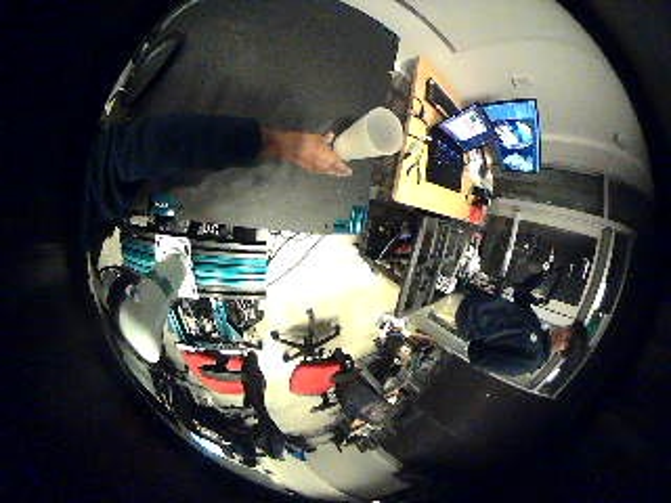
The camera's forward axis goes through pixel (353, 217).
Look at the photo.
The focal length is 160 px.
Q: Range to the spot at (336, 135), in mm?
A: 395 millimetres
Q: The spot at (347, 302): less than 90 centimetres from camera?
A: no
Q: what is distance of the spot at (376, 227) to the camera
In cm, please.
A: 128.4 centimetres
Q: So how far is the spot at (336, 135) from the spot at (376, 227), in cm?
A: 95.4 centimetres
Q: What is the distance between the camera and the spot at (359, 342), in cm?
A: 178.5 centimetres
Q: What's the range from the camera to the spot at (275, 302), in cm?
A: 111.7 centimetres
